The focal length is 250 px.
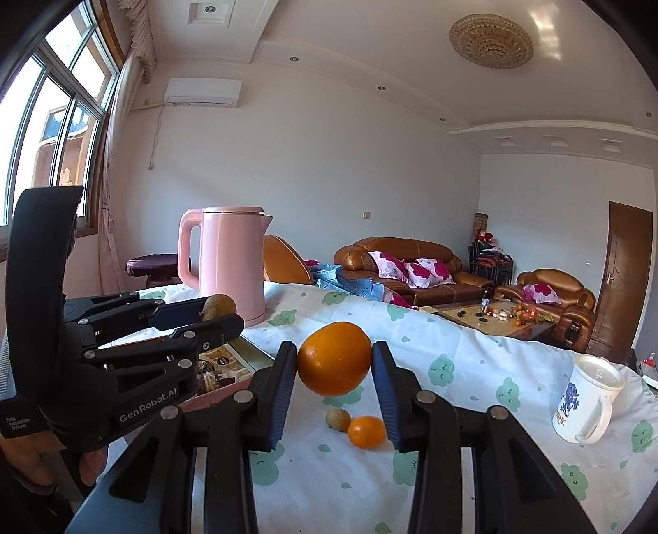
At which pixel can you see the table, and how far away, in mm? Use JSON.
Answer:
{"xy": [473, 370], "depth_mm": 336}

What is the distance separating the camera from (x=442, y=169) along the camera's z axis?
11.215 ft

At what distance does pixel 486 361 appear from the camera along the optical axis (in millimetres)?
333

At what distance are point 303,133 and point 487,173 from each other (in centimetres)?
349.1

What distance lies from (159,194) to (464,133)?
14.200 ft

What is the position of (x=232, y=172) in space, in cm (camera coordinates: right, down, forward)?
(-100.0, -110.6, 221.4)

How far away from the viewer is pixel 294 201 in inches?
101.84

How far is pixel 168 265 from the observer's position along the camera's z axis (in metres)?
1.707

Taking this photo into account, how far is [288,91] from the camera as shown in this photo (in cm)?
218.8

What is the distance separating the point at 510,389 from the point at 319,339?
355 mm

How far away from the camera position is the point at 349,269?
2.629 meters

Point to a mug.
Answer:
[586,405]

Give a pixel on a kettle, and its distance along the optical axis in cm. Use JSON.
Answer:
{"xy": [224, 262], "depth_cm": 43.0}

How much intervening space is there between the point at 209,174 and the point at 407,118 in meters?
2.744

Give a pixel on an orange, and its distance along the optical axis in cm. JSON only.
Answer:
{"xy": [334, 357], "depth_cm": 11.0}

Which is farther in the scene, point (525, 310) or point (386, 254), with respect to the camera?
point (386, 254)

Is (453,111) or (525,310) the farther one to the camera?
(453,111)

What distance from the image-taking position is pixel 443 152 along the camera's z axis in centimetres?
335.9

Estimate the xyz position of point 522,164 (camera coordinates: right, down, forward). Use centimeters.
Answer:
(328.2, -204.7, 305.9)

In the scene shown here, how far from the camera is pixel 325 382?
10.9cm

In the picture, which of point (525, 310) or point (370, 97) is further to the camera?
point (370, 97)
